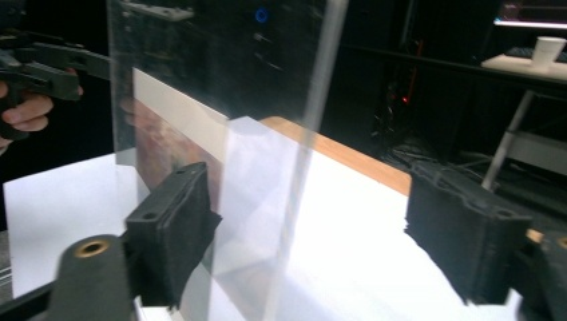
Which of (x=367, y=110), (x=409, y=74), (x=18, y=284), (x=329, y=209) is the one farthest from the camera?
(x=409, y=74)

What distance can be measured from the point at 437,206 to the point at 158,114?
0.552ft

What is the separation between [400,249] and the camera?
15.11 inches

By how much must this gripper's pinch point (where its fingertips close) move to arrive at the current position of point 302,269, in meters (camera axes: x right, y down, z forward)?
(0.015, 0.126, 0.239)

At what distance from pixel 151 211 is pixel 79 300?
23 mm

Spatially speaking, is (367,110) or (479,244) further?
(367,110)

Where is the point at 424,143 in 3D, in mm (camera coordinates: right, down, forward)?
(970, -112, 1982)

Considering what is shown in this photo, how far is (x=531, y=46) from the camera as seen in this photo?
4.321 ft

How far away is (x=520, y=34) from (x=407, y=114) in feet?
2.68

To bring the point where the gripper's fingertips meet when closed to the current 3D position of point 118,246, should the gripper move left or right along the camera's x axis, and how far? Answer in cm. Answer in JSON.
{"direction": "left", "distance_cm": 4.4}

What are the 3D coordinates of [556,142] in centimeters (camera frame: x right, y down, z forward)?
(131.7, -8.5, 138.8)

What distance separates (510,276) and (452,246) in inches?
0.51

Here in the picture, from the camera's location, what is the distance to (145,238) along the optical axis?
0.212ft

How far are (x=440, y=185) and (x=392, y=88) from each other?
81.77 inches

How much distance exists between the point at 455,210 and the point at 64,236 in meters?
0.46

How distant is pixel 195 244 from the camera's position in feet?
0.28

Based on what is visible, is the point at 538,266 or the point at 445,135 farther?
the point at 445,135

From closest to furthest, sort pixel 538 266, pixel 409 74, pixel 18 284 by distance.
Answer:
pixel 538 266 < pixel 18 284 < pixel 409 74

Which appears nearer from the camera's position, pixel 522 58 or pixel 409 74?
pixel 522 58

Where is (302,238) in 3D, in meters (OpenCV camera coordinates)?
(0.027, 0.106, 0.394)

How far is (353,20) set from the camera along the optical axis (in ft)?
5.09

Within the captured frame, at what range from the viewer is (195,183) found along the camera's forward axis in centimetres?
8.7

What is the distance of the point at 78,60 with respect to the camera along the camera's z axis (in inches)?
12.28

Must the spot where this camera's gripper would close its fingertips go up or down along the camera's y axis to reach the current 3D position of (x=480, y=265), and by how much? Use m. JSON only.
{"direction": "down", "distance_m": 0.018}

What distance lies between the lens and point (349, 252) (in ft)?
1.24

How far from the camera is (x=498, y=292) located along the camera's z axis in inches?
2.73

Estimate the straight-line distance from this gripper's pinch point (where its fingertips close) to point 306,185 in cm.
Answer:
39.6
